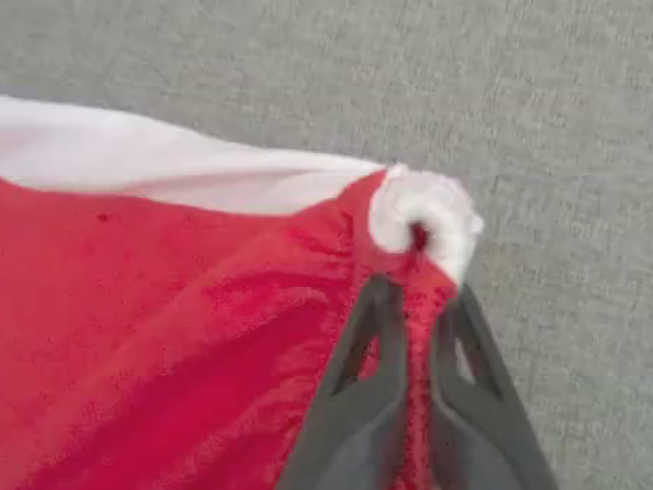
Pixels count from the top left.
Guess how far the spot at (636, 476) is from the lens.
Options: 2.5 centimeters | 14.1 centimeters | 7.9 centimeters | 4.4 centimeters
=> 14.1 centimeters
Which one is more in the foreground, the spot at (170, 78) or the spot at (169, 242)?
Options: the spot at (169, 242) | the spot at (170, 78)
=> the spot at (169, 242)
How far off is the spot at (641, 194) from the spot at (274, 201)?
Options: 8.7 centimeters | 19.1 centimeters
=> 8.7 centimeters
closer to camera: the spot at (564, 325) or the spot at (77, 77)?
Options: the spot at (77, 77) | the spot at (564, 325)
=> the spot at (564, 325)
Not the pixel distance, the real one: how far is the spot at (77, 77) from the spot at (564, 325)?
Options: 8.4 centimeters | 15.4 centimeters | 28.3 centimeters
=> 15.4 centimeters
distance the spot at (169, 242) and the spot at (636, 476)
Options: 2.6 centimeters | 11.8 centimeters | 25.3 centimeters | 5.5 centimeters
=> 11.8 centimeters
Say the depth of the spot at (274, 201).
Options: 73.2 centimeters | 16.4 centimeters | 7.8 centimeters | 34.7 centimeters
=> 16.4 centimeters
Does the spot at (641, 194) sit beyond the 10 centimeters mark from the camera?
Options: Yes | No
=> Yes
